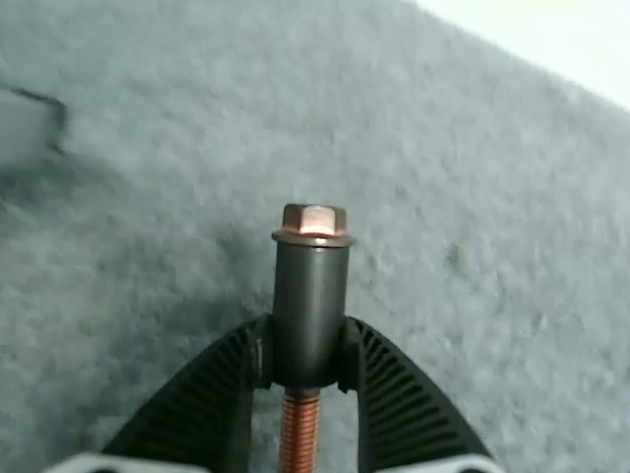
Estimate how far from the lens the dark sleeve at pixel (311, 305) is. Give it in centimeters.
11.4
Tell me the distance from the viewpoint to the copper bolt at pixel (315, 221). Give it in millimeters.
114
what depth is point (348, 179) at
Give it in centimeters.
25.2
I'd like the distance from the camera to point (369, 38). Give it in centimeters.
35.6
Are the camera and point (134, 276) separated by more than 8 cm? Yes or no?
yes
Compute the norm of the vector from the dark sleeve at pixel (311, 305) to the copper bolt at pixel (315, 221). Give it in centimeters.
2.1
